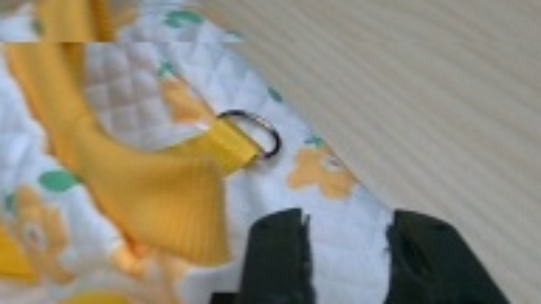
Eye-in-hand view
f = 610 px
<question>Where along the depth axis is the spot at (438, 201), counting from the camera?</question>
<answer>That's 0.235 meters.</answer>
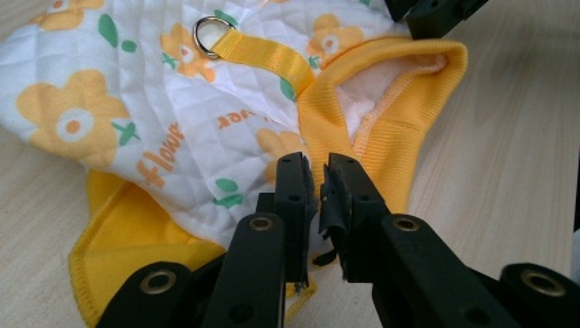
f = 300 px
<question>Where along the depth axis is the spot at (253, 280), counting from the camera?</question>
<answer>That's 0.054 meters.</answer>
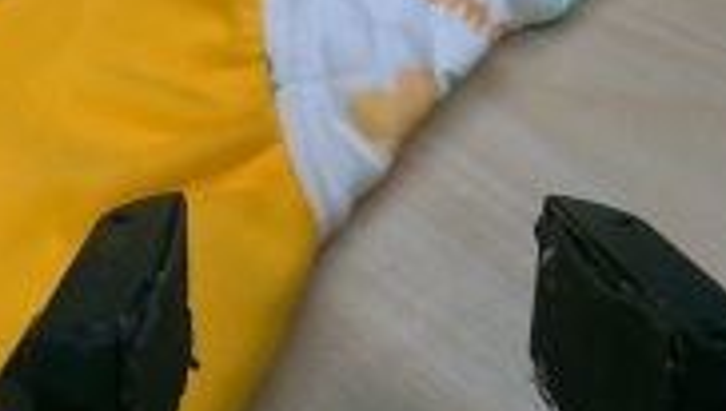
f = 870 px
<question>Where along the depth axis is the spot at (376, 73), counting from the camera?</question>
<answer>That's 0.152 meters.</answer>
